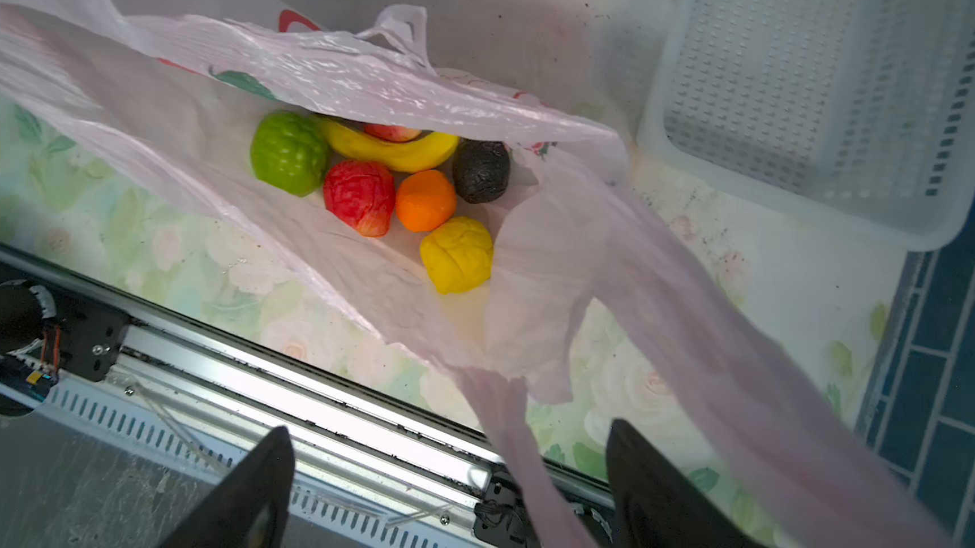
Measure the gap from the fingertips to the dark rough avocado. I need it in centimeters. 26.9 cm
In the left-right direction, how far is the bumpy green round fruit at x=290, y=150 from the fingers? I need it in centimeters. left 12.9 cm
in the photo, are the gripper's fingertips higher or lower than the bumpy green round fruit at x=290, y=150 lower
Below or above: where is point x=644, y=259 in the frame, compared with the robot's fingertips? above
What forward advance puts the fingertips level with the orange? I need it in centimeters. 24.6 cm
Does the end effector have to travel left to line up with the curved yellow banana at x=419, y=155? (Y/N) Y
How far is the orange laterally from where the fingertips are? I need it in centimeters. left 1.4 cm
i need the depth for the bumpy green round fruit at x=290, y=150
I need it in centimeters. 32.3 cm
